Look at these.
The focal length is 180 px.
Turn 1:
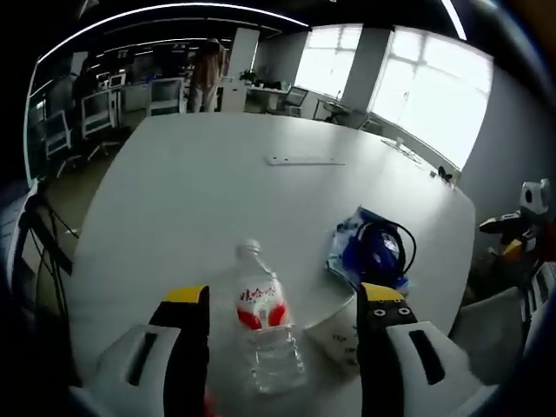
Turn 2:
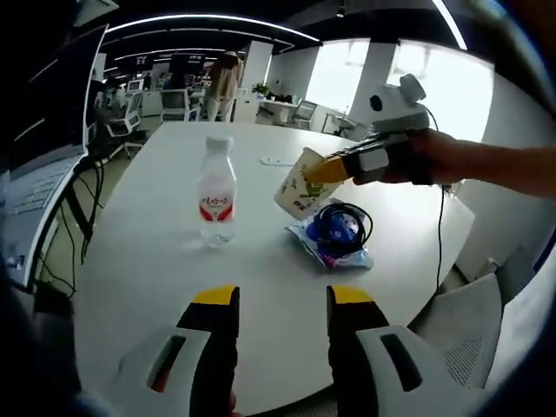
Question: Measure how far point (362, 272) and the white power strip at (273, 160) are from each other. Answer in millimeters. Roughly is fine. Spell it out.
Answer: four hundred sixty-two millimetres

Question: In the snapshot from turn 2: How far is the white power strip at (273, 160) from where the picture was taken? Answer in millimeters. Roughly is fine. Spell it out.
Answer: six hundred twenty millimetres

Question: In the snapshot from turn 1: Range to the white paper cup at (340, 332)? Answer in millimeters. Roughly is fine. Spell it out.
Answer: one hundred thirty-five millimetres

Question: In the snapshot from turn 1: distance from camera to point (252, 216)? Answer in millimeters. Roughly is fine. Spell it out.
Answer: three hundred eight millimetres

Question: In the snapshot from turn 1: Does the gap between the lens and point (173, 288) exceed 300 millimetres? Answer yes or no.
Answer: no

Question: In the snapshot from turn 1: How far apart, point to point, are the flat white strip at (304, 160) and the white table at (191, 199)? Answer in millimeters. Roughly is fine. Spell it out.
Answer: three hundred fifty-three millimetres

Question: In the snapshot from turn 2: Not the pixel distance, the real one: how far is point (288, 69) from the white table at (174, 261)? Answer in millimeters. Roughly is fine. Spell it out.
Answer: six thousand two hundred fifty-seven millimetres

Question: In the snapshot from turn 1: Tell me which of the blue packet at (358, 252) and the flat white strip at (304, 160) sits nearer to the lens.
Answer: the blue packet

